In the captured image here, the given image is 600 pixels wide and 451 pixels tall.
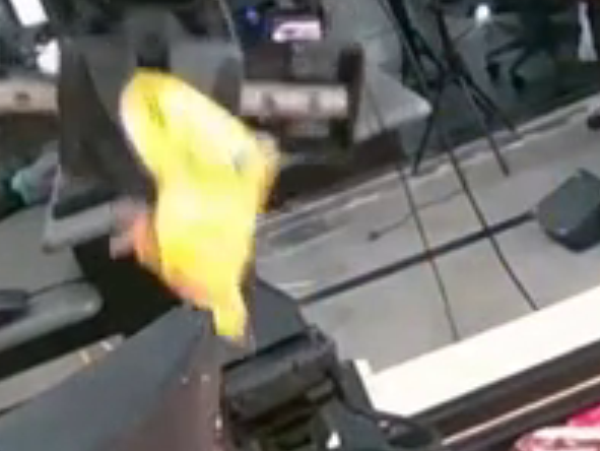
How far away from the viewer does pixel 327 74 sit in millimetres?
435

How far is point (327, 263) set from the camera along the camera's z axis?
3.317 m

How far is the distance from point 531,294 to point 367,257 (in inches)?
27.70

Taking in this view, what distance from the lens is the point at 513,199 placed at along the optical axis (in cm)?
328.0

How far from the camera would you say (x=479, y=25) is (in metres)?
3.720

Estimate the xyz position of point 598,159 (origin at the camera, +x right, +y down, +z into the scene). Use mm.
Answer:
(1030, -226, 3326)

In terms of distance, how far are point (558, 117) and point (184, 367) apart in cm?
385.3

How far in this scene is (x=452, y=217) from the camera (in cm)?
332.7

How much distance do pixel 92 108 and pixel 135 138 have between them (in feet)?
0.124

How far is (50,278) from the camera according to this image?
1.211 metres

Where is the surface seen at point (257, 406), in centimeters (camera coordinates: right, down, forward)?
(-2.7, 12.0, 67.0)

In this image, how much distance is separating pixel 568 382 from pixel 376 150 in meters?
0.441

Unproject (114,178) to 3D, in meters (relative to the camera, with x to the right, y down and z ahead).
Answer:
(-0.071, -0.019, 0.387)

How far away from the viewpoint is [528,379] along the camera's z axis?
77.5 cm

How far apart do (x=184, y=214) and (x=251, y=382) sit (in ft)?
1.141

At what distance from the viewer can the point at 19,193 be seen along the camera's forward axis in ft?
5.242

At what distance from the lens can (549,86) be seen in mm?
3783
